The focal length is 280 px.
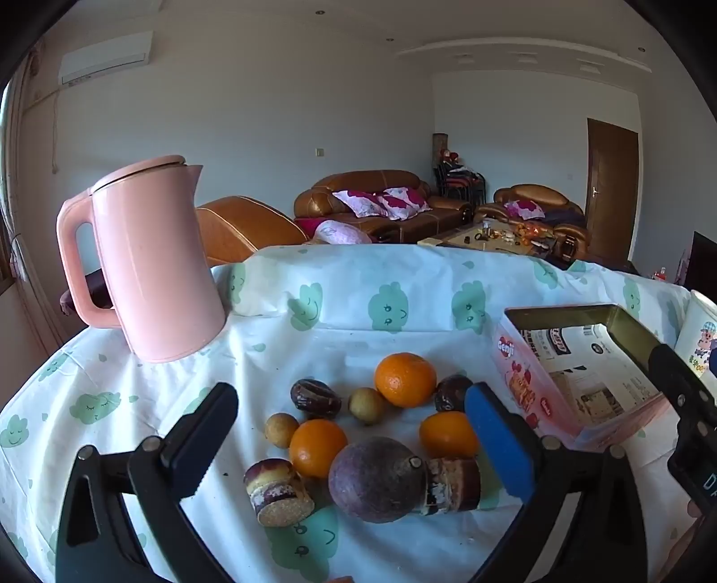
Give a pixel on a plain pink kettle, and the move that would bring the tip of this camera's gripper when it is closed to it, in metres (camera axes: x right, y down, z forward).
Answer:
[148,265], offset (-0.203, -0.076, 0.089)

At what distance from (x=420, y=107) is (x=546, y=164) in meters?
2.146

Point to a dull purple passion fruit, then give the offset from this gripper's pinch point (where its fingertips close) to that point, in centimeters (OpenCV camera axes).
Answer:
[376, 480], offset (1.2, 4.5, -2.2)

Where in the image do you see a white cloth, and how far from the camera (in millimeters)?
(340,309), 310 millimeters

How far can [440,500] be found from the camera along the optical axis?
10.9 centimetres

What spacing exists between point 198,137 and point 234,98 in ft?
1.605

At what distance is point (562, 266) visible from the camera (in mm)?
2412

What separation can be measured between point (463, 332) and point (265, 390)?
199mm

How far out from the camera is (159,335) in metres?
0.245

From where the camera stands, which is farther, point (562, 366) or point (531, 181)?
point (531, 181)

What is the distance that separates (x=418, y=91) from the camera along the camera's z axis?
10.728 feet

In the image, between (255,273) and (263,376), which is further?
(255,273)

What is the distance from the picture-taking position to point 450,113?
138.40 inches

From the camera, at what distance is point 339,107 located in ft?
8.178

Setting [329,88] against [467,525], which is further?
[329,88]

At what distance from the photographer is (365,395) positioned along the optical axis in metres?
0.187

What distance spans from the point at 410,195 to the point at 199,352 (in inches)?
120.22

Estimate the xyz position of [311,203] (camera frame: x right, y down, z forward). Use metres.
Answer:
(-0.356, -0.950, 2.393)

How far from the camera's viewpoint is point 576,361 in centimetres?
21.3

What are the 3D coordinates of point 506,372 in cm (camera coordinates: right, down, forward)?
(13.8, 5.8, 20.9)
